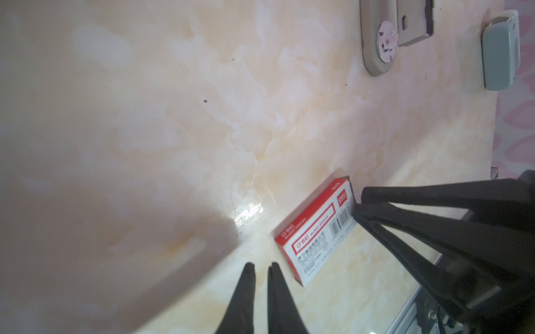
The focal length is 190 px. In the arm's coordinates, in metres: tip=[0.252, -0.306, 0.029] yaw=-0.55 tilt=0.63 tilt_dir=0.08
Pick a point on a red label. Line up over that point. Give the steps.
Red label: pixel (342, 197)
Spot straight below the gripper: (244, 258)
Offset right in the image ≈ 0.077 m
Offset up in the image ≈ 0.024 m
Image right, in the arm's axes = (cos(yaw), sin(yaw)) = (cos(-0.55), sin(-0.55)) = (0.853, -0.523)
Image up, in the arm's axes = (-sin(yaw), cos(yaw)) = (0.523, 0.853)
Move = offset right × image right + offset up × image up = 0.077 × (0.853, -0.523) + 0.024 × (0.523, 0.853) = (0.078, -0.020) m
New position = tip + move = (0.252, -0.306) + (0.078, -0.020) = (0.330, -0.326) m
Distance to move = √(0.078² + (-0.020)²) = 0.081 m
Lined up before moving (within 0.02 m)? 0.081 ≥ 0.02, so no
